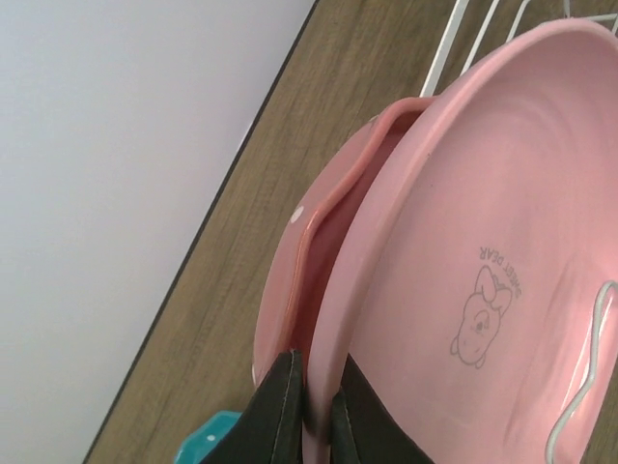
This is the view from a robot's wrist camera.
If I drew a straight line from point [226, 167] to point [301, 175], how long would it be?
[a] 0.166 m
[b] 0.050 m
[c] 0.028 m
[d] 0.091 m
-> [a] 0.166 m
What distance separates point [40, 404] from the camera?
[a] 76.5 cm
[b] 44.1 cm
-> [b] 44.1 cm
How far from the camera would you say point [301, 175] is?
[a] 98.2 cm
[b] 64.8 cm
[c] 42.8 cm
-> [c] 42.8 cm
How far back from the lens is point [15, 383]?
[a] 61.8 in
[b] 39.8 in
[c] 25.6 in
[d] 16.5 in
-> [d] 16.5 in
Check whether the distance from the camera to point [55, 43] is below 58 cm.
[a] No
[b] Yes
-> [b] Yes
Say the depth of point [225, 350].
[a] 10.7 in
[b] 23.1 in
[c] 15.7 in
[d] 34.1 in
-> [c] 15.7 in
